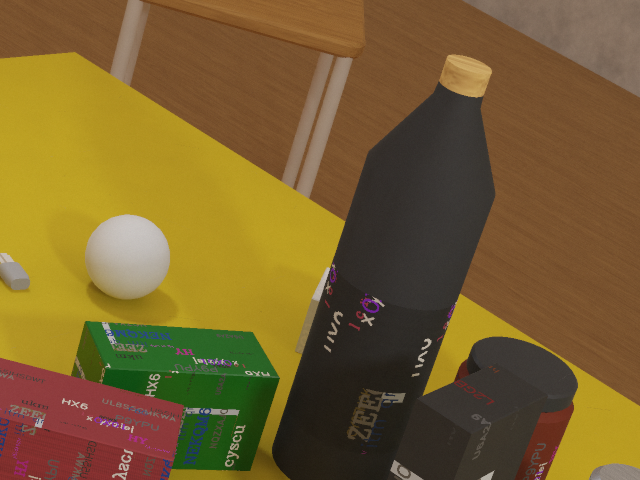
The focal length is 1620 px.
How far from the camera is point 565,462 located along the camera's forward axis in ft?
4.114

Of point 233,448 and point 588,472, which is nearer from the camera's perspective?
point 233,448

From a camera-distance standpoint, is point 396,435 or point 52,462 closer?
point 52,462

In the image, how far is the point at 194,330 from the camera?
1.109 meters

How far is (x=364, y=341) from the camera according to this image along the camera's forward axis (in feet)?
3.497

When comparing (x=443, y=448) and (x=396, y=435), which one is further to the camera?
(x=396, y=435)

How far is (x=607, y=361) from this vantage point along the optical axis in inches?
121.52

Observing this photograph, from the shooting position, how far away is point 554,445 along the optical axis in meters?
1.146

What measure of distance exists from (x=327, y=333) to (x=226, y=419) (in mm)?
89

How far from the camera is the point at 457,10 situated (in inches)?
198.49

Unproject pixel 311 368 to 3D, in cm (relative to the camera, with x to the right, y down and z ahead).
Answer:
(-0.6, 8.7, 109.8)

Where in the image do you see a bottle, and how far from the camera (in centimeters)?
[391,286], 104.8 centimeters

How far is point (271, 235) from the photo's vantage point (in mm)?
1472

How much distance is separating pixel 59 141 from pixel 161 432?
23.34 inches

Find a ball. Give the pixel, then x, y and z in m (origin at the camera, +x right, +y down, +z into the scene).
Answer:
(127, 257), at (-0.148, 0.013, 1.244)

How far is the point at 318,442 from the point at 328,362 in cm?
5.9

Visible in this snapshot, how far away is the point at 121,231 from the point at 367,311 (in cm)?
27.1

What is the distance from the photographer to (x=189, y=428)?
1.079 meters

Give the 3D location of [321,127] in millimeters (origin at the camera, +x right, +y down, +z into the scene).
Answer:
(3, -202, 2919)
